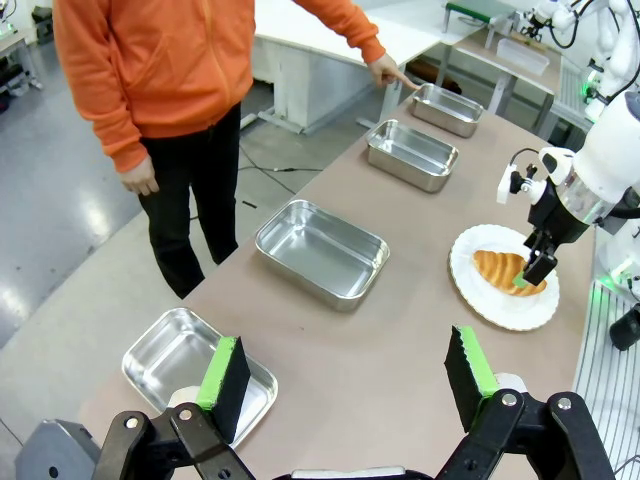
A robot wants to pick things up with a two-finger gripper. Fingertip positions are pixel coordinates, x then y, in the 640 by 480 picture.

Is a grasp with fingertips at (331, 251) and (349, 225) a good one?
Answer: Yes

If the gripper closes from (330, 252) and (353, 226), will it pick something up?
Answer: Yes

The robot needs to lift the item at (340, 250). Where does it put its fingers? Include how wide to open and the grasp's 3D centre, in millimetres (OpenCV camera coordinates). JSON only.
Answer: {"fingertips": [[288, 297], [306, 271]], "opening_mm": 53, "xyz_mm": [-32, 56, 528]}

